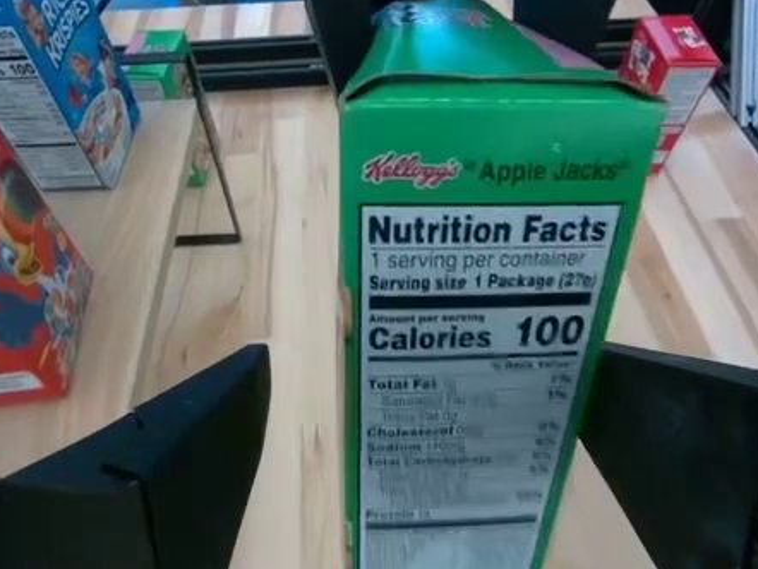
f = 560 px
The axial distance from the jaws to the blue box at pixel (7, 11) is 16.2 centimeters.
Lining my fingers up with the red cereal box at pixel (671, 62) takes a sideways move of 23.5 centimeters to the right.
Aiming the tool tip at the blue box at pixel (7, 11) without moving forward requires 16.3 centimeters to the left and 8.0 centimeters up.
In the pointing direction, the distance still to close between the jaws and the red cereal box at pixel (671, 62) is 37.3 centimeters.
